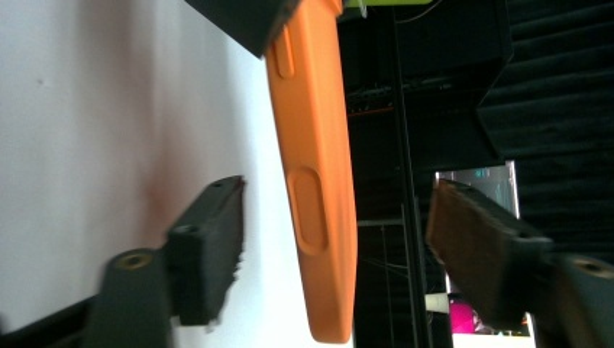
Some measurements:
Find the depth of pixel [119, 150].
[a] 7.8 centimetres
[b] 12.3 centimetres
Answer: [b] 12.3 centimetres
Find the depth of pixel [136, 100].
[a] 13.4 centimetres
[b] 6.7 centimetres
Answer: [a] 13.4 centimetres
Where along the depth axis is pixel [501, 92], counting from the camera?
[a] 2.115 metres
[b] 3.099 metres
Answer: [a] 2.115 metres
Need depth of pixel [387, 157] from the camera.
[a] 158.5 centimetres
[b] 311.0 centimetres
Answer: [a] 158.5 centimetres
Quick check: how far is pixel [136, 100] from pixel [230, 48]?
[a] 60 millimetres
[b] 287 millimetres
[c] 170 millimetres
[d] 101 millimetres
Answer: [d] 101 millimetres
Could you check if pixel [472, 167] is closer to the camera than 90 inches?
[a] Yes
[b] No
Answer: [a] Yes
